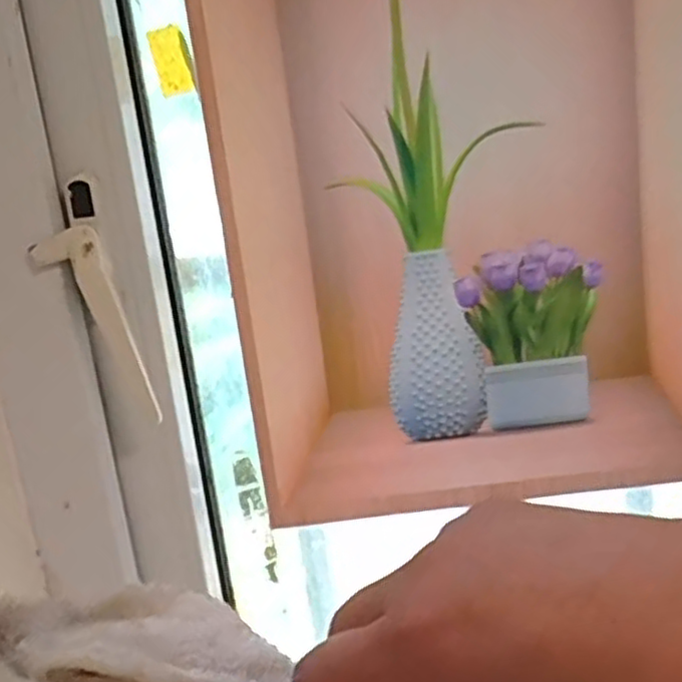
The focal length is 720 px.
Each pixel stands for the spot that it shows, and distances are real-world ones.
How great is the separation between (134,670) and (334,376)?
0.921 ft

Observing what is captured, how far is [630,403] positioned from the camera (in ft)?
1.501

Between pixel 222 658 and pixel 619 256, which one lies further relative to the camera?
pixel 619 256

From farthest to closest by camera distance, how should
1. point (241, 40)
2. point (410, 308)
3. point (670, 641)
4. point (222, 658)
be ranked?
point (410, 308) → point (241, 40) → point (222, 658) → point (670, 641)

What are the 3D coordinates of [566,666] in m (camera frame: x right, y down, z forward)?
(0.054, 0.078, 0.171)

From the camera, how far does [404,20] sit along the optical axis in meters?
0.406

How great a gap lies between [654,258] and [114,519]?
0.364 metres

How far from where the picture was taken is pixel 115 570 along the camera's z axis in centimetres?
43.6

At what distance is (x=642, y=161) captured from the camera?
425mm

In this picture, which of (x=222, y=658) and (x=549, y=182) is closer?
(x=222, y=658)

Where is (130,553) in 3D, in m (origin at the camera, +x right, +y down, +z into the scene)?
(-0.128, 0.129, 0.438)

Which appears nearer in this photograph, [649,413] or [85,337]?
[85,337]

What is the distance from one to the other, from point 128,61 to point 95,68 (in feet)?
0.086

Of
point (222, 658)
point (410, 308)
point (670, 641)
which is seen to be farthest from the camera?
point (410, 308)

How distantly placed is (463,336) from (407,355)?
37 mm

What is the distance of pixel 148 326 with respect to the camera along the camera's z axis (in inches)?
16.63

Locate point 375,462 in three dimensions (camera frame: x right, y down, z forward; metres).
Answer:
(0.022, 0.079, 0.466)

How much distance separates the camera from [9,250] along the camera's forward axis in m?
0.388

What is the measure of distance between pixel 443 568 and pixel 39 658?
0.103 m

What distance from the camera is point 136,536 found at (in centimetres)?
43.8

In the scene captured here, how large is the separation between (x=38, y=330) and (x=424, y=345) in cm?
22.6

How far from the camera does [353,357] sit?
17.64 inches

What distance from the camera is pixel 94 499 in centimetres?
42.7
